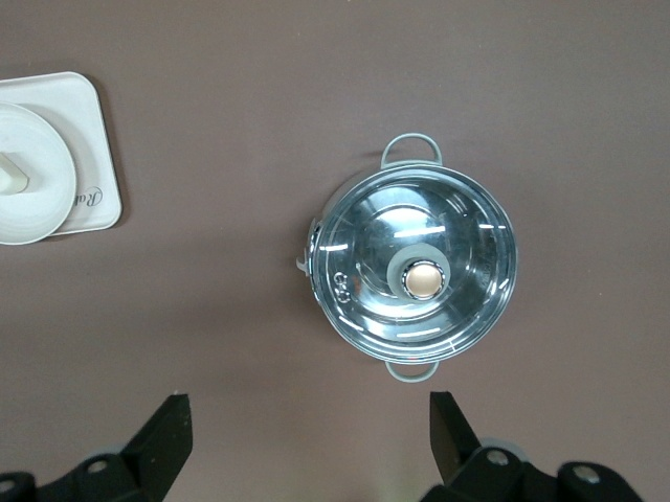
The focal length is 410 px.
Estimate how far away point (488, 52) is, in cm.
55.4
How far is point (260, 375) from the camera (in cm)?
64.1
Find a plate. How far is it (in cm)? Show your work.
Location: (34, 213)
Edge pixels: (38, 115), (38, 240)
Size in the image = 240 - 115 = 125 px
Real size: about 17.9 cm
Distance from the camera = focal length * real size / size in the image = 410 * 17.9 / 125 = 58.7 cm
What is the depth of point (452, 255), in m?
0.554
